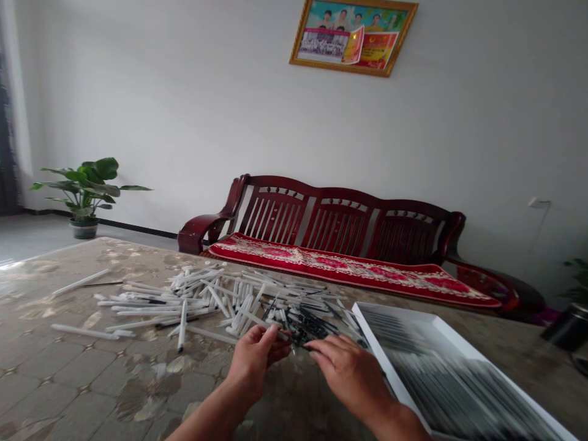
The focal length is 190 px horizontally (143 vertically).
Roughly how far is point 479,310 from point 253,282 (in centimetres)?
118.7

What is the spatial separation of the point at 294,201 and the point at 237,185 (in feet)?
1.500

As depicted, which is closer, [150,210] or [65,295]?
[65,295]

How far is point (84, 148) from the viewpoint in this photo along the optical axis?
4.804 ft

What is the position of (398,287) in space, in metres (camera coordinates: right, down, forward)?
(0.536, 0.464, 1.060)

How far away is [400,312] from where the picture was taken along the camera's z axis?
603mm

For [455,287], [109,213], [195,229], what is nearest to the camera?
[195,229]

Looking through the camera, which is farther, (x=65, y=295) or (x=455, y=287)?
(x=455, y=287)

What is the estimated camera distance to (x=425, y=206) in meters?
1.579

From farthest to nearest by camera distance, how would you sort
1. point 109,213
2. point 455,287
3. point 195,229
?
1. point 109,213
2. point 455,287
3. point 195,229

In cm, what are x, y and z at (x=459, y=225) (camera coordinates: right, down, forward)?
(123.6, 5.2, 156.6)

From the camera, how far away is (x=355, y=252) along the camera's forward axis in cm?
154.0

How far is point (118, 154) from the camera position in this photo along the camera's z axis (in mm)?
1469

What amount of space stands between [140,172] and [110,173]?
194mm

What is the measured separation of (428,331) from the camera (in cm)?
55.0

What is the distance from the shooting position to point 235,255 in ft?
3.328

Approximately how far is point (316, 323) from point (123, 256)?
647mm

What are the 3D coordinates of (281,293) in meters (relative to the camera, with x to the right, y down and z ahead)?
(-0.037, 0.284, 0.570)

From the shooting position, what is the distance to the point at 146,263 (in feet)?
1.896

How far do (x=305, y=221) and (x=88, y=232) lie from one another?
68.95 inches

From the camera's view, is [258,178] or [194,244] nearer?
[194,244]

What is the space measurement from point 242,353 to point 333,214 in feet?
4.310

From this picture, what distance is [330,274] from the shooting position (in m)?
1.005
